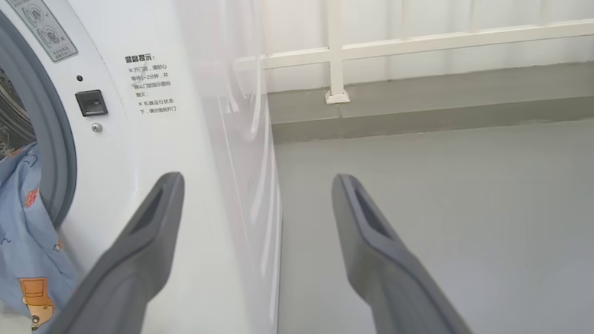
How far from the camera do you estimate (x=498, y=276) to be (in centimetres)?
66.9

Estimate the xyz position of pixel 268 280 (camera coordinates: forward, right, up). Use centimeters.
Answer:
(54.4, -4.1, -15.8)

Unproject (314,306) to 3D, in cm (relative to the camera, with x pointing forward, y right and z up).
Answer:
(64.2, 2.6, -22.3)

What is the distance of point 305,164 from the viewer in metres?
0.962

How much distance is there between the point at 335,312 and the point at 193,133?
1.499 ft

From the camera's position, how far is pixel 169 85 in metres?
0.254

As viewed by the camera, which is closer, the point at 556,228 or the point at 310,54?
the point at 556,228

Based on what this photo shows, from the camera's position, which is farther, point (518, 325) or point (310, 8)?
point (310, 8)

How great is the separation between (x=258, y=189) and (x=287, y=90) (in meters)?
0.714

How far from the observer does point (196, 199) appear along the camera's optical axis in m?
0.310

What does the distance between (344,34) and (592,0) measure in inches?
25.01

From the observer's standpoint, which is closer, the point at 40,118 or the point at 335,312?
the point at 40,118

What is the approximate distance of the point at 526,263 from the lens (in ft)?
2.250

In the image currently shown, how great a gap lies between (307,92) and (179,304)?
2.821 ft

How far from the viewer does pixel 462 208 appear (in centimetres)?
81.1

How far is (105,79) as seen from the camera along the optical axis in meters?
0.266

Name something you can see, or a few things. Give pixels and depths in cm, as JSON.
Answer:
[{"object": "white railing", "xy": [485, 37], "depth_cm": 98.4}]

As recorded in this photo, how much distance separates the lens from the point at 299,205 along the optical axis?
0.840 m
